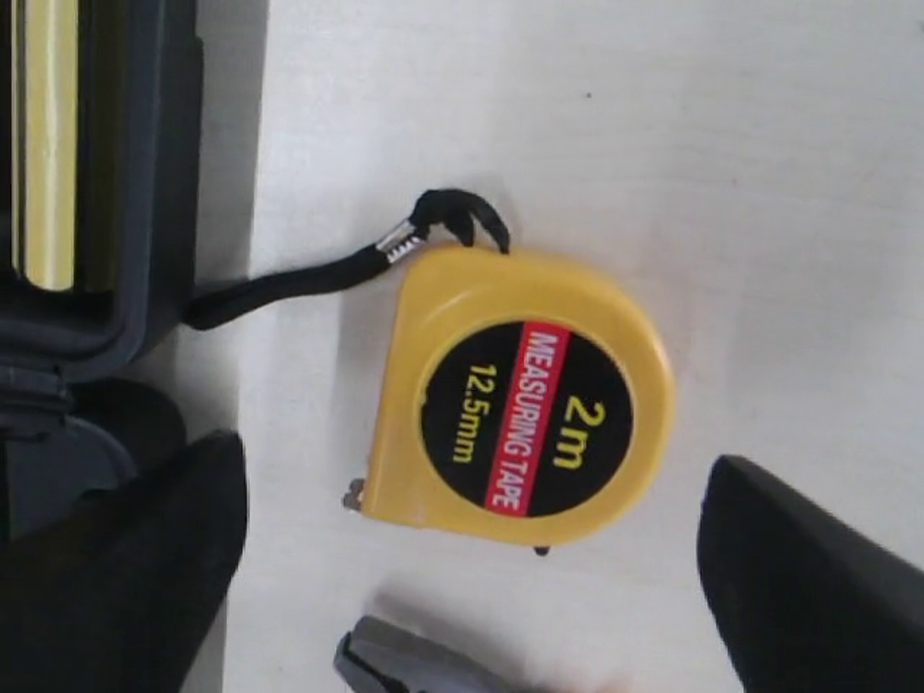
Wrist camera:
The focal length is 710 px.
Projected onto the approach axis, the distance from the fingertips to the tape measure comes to 2 cm.
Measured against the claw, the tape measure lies right.
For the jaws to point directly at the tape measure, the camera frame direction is up.
